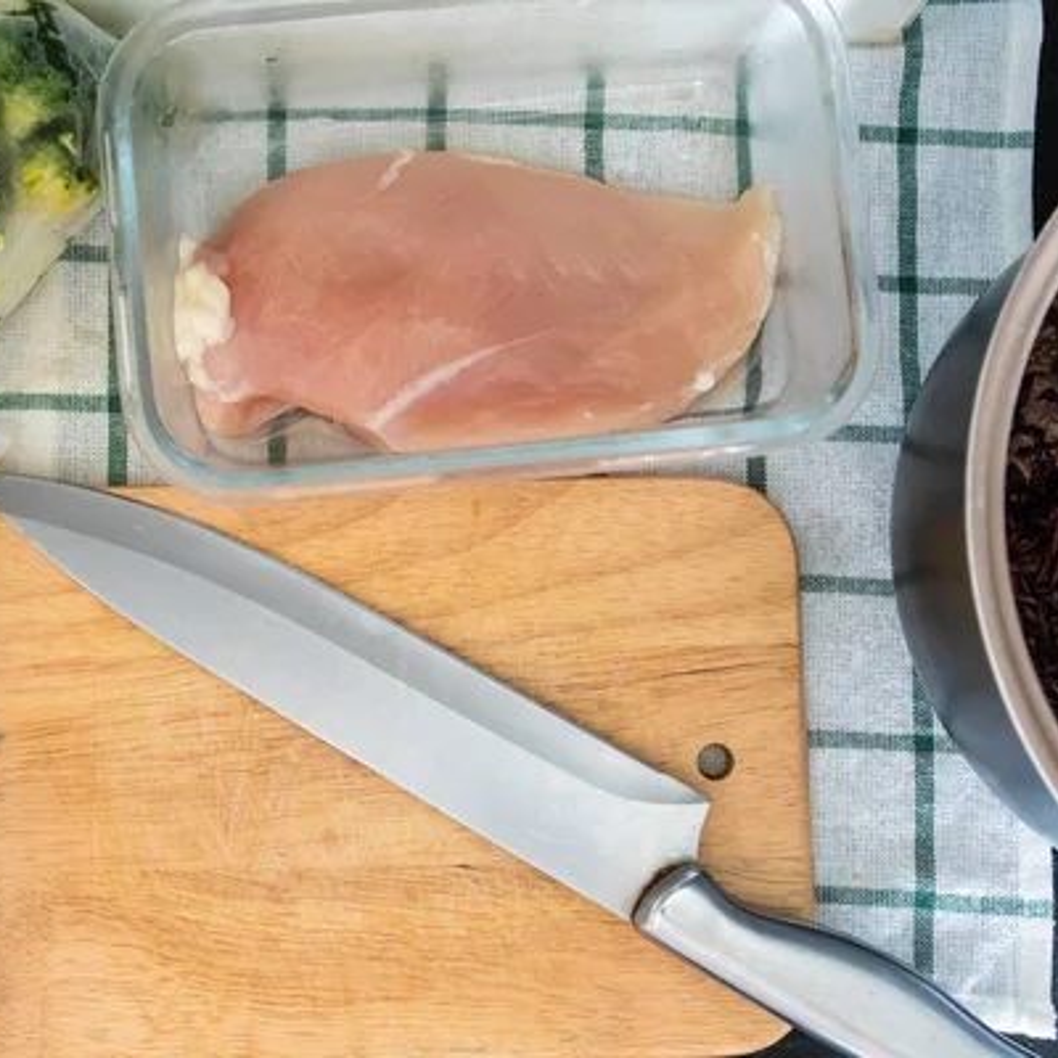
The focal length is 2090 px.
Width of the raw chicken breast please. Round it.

3 inches

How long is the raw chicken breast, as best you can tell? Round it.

6 inches

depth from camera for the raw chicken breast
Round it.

21 inches

